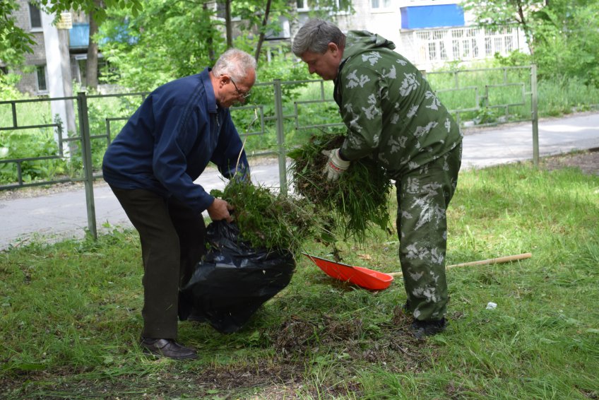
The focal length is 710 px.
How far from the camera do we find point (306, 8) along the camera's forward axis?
30062 mm

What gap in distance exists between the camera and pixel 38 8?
9273 mm

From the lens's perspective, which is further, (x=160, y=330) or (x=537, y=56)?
(x=537, y=56)

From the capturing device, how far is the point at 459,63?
77.3ft

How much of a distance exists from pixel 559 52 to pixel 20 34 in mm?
16103

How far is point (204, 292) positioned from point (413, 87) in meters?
1.57

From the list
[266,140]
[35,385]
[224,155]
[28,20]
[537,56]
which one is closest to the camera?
[35,385]

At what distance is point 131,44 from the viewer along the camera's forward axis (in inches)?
632

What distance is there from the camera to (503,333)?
3.88m

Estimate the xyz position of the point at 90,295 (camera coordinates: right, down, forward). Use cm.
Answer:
(-150, 68, 511)

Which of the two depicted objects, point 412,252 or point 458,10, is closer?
point 412,252

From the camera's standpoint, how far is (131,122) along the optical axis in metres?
3.79

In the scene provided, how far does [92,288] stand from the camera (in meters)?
5.23

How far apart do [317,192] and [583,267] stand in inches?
90.7

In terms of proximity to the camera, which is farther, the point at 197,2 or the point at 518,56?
the point at 518,56

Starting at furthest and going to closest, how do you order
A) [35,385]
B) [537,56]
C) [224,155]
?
[537,56], [224,155], [35,385]

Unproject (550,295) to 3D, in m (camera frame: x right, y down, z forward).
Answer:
(1.63, 0.62, 4.63)

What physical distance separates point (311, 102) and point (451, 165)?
4445 mm

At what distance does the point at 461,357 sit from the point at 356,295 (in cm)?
125

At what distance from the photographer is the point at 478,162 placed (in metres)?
10.8

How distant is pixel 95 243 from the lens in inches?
259

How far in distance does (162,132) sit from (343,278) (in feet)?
6.52

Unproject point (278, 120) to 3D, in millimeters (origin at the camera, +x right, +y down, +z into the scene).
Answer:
(-225, -858, 7715)
